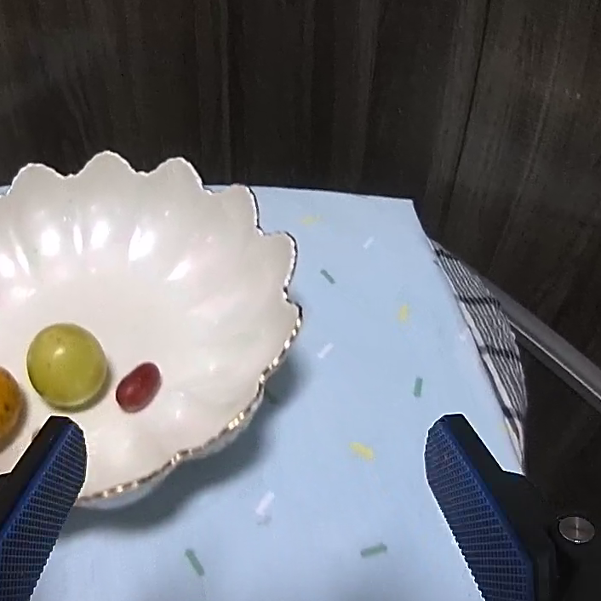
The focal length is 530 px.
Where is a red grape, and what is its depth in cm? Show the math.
Position in the image: (137, 386)
Edges: (119, 405), (159, 371)
Size in the image = sqrt((159 - 119)**2 + (405 - 371)**2) = 52 px
Actual size ~ 3.1 cm
Depth = focal length * actual size / size in the image = 530 * 3.1 / 52 = 31.6 cm
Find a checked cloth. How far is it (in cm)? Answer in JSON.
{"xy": [490, 332], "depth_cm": 34.3}
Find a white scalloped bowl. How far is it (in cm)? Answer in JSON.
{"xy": [111, 237], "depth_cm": 38.9}
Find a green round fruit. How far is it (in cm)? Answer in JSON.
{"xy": [66, 364], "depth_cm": 27.7}
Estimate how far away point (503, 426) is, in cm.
27.7
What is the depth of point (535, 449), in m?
0.455
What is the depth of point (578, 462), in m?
0.409
